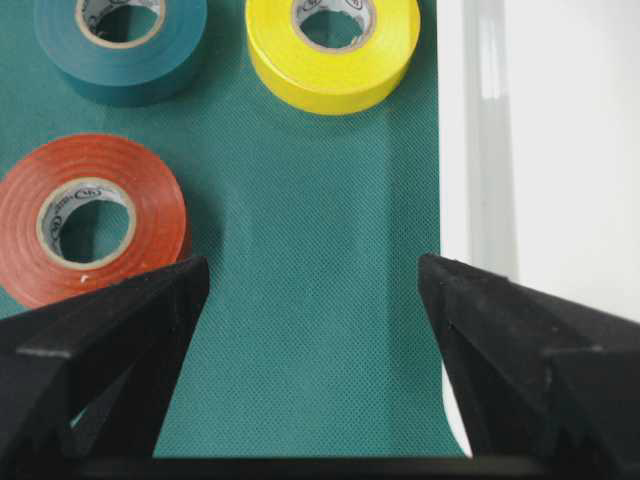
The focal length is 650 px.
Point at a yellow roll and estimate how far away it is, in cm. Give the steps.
Pixel: (321, 80)
Edge pixels: (251, 57), (410, 57)
Span in pixels = 410 - 251 = 159 px
Actual span ≈ 6.6 cm
Distance from the camera = focal length × actual span / span in pixels = 650 × 6.6 / 159 = 27.0 cm
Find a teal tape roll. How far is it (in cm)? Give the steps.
Pixel: (138, 72)
Edge pixels: (46, 53), (202, 53)
Span in pixels = 202 - 46 = 156 px
Actual span ≈ 6.2 cm
Distance from the camera = focal length × actual span / span in pixels = 650 × 6.2 / 156 = 25.8 cm
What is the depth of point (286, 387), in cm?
24.9
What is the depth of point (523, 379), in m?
0.094
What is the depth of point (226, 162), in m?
0.274
